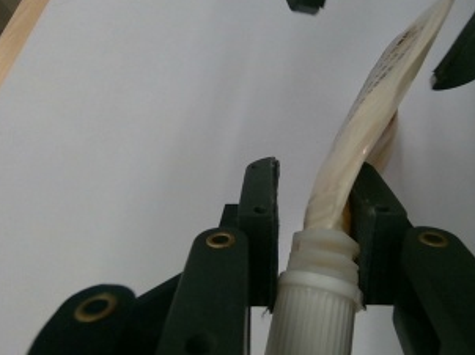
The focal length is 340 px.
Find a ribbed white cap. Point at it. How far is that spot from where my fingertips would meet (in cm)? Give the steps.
Where the fingertips would meet: at (301, 189), depth ≈ 11.4 cm
Ribbed white cap: at (320, 300), depth ≈ 7.0 cm
Ahead = object depth - fingertip depth = 7.0 - 11.4 = -4.4 cm
Right of the fingertips ≈ 0.0 cm
Down from the fingertips ≈ 2.0 cm
Total distance = √(ahead² + right² + down²) = √((-4.4)² + 0.0² + 2.0²) = 4.8 cm
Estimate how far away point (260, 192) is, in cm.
8.9
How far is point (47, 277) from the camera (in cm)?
25.1
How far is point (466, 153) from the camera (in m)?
0.205
